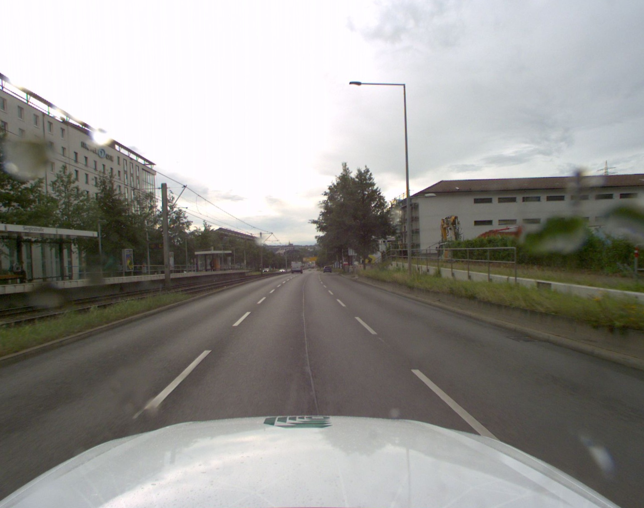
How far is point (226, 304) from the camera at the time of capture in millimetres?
16214

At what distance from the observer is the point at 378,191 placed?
1776 inches

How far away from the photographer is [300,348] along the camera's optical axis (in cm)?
758

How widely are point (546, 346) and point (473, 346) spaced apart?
1300 mm

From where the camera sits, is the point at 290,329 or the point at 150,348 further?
the point at 290,329

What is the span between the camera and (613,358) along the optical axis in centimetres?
659

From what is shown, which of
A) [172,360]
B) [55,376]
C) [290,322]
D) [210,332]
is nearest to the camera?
[55,376]

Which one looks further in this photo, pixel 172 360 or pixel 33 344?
pixel 33 344

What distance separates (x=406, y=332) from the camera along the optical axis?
9.43m

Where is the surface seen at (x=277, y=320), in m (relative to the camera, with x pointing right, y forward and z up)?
(-1.32, 11.36, -1.88)

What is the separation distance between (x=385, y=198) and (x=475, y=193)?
23156 mm

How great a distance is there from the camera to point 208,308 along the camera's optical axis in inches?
585

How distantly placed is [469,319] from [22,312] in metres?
18.0

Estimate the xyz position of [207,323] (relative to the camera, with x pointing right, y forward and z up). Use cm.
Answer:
(-322, 1094, -191)

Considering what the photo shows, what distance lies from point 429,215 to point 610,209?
26.9 metres

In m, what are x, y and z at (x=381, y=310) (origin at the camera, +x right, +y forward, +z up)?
(1.98, 14.07, -1.93)

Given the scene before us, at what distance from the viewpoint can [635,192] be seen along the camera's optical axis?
211ft

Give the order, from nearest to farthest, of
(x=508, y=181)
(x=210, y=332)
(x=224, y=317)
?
(x=210, y=332) < (x=224, y=317) < (x=508, y=181)

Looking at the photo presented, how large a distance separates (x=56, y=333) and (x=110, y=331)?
57.5 inches

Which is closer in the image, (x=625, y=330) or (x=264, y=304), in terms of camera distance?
(x=625, y=330)

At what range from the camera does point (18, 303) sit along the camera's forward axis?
1836cm

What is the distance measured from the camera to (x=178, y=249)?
237ft

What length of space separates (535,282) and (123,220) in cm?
4962
